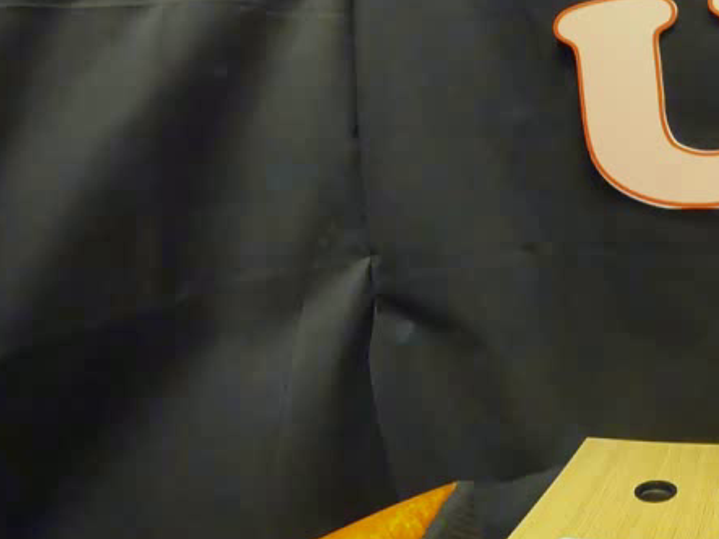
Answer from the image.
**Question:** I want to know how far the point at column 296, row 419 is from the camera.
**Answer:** Around 0.678 meters.

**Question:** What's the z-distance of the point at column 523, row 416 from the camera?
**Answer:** Around 0.735 meters.

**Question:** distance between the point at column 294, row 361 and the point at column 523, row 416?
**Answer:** Around 0.353 meters.

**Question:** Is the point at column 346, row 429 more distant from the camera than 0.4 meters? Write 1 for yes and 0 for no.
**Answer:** 1

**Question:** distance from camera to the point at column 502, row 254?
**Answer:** Around 0.698 meters.

